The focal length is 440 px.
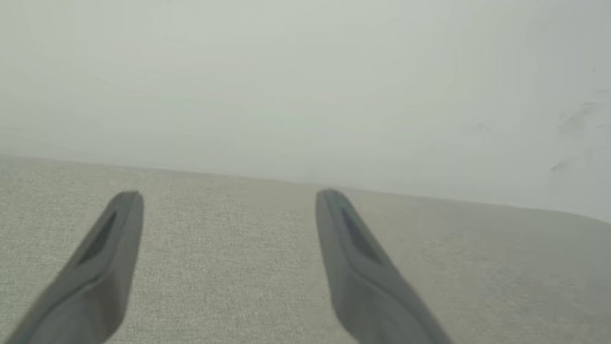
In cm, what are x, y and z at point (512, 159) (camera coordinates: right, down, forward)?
(36.7, -2.2, 83.7)

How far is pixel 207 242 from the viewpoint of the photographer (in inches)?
14.26

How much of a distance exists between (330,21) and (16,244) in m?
0.496

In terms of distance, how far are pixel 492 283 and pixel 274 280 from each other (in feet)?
0.683

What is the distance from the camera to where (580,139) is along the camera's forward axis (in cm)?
86.2

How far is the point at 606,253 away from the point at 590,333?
220 mm

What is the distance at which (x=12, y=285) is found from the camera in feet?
0.861

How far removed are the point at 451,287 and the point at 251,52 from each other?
402mm

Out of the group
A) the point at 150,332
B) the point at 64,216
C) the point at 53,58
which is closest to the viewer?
the point at 150,332

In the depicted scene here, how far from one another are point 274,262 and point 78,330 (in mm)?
300

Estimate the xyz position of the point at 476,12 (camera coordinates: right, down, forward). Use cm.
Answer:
(25.5, -24.2, 69.5)

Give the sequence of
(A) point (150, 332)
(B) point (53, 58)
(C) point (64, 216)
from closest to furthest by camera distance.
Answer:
1. (A) point (150, 332)
2. (C) point (64, 216)
3. (B) point (53, 58)

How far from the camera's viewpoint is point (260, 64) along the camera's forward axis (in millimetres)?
629

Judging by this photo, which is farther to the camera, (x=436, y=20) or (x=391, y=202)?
(x=436, y=20)

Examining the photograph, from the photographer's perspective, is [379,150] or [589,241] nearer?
[589,241]

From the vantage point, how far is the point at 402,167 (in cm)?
77.6

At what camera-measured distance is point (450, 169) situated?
0.806m

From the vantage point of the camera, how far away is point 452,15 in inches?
27.02

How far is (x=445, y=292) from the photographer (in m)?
0.387

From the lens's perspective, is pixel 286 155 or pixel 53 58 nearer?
pixel 53 58

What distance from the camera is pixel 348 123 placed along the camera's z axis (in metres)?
0.709

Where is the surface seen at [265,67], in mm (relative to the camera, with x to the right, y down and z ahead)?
(-57, -152, 634)

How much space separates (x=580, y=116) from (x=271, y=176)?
56.4cm
